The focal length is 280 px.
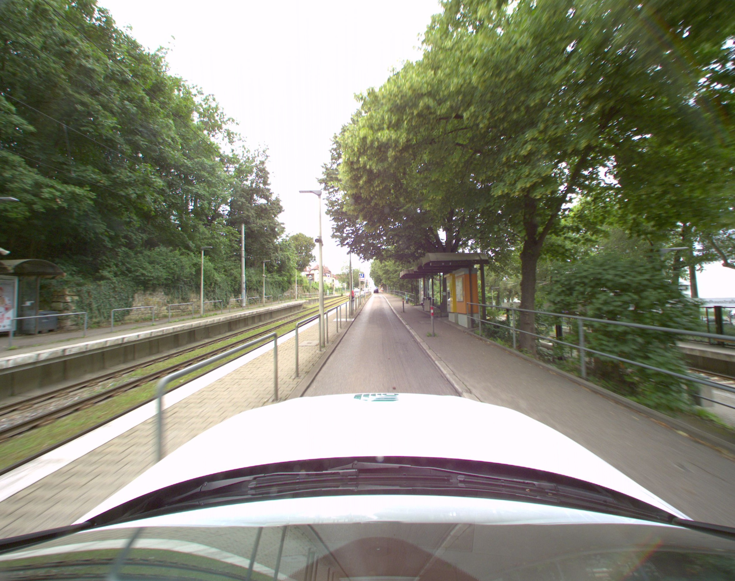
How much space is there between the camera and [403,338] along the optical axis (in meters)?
8.59

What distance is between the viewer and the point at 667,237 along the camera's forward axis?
5246 mm

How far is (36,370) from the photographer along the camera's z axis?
7.86 meters

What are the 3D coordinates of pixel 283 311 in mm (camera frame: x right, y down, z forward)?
(-9261, 2328, 28530)

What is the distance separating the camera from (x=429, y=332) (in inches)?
344

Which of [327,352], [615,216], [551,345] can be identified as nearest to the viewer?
[551,345]

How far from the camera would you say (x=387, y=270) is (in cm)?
3813

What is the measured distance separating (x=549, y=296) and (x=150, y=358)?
14.3m

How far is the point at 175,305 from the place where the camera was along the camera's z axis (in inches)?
686

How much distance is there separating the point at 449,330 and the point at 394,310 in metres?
9.92

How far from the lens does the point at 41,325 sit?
10562 millimetres

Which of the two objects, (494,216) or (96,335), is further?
(96,335)

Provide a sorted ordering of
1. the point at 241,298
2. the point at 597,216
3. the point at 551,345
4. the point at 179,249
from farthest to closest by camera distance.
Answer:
1. the point at 241,298
2. the point at 179,249
3. the point at 597,216
4. the point at 551,345

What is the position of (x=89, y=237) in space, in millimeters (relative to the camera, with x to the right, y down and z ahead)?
(-12998, -2332, 12635)

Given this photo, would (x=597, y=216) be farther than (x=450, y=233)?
No

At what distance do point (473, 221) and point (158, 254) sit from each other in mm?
18557

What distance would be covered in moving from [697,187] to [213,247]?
2547 cm

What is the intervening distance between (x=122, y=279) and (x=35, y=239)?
3.74 m

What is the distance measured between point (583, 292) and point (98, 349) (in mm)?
13432

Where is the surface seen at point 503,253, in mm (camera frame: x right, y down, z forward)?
(6670, -1762, 14013)

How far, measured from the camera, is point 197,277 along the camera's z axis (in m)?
19.5

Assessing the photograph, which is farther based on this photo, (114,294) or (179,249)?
(179,249)

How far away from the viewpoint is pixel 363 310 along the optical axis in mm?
19782
